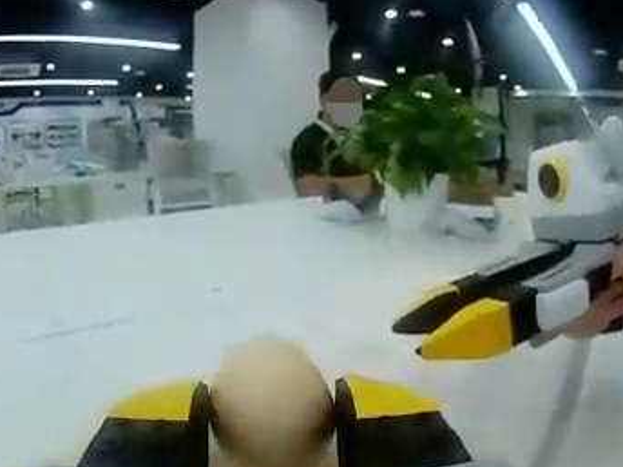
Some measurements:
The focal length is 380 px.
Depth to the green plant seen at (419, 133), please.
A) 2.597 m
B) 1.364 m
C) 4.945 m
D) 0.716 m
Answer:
D
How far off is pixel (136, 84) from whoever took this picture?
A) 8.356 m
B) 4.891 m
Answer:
B
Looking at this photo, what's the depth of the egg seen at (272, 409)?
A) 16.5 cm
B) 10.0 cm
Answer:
B
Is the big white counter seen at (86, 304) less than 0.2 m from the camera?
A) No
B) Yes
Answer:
A
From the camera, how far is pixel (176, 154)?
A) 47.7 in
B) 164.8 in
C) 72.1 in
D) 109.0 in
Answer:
D
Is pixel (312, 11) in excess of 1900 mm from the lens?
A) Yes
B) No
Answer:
A
